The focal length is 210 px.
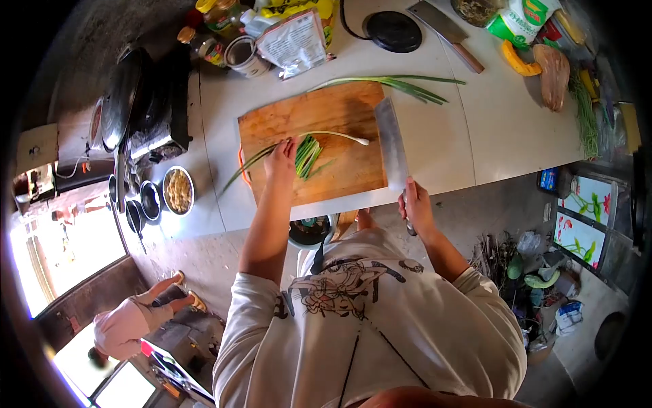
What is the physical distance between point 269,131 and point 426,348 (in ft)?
1.805

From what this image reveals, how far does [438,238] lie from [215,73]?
0.767m

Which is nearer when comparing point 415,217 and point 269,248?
point 269,248

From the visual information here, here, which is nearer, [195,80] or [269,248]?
[269,248]

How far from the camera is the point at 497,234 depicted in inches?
48.76

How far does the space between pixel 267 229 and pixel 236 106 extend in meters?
0.399

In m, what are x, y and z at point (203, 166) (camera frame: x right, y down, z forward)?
(-0.399, -0.102, 0.563)

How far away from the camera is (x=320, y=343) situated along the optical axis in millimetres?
182

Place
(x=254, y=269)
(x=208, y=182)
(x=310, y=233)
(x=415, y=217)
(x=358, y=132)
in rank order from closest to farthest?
(x=254, y=269), (x=415, y=217), (x=358, y=132), (x=208, y=182), (x=310, y=233)

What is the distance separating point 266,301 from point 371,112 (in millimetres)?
466

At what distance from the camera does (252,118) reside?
1.659 ft

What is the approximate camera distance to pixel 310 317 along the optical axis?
0.700ft

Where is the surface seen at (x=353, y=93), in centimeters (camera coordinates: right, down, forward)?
(5.7, -26.3, 46.8)

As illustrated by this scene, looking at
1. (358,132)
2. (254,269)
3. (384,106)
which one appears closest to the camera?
(254,269)

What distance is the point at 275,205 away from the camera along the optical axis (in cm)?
37.5

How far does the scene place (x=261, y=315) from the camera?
24.0cm

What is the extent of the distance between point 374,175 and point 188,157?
1.920ft

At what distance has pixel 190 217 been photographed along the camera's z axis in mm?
1450

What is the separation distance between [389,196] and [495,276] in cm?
141.4

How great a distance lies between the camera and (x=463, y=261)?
0.338 metres

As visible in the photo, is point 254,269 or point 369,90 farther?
point 369,90

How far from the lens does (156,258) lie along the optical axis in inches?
64.72

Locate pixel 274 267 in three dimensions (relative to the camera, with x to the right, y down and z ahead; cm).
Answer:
(-9.8, 11.9, 34.4)
